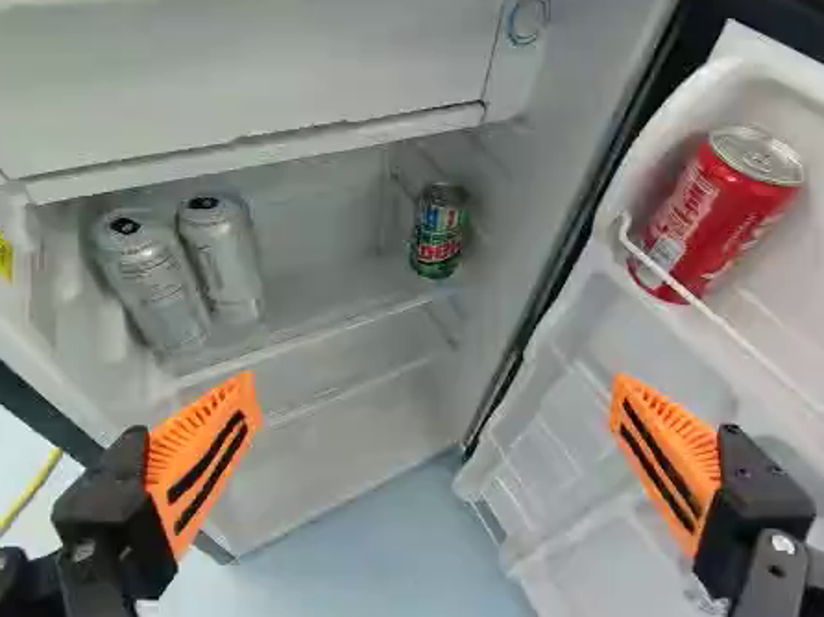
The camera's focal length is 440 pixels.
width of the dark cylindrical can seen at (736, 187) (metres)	0.05
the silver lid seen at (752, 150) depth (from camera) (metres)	0.24
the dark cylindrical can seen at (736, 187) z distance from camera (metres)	0.23
